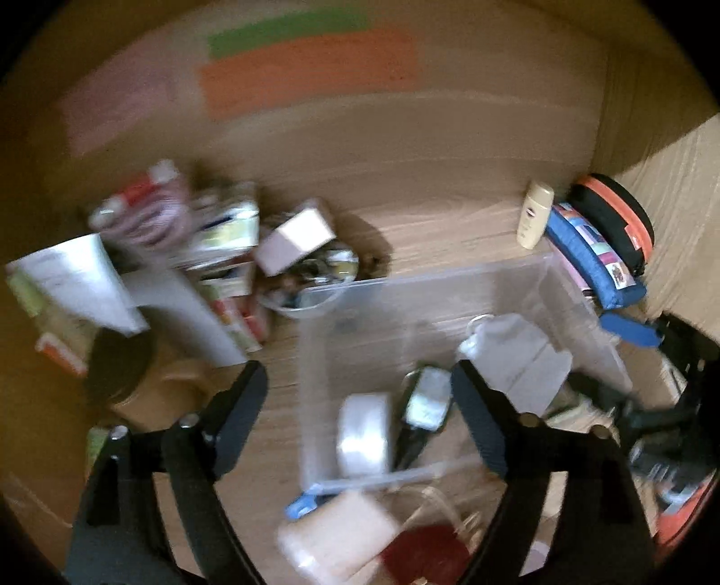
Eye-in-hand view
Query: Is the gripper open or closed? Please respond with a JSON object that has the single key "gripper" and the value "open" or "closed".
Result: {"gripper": "open"}
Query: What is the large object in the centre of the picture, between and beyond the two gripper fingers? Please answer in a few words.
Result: A clear plastic bin
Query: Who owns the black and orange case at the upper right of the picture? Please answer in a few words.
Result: Cannot be determined from the photo
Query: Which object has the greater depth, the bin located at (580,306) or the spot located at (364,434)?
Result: bin
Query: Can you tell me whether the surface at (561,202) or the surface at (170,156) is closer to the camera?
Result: surface at (170,156)
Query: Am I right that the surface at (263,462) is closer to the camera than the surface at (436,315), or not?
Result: Yes
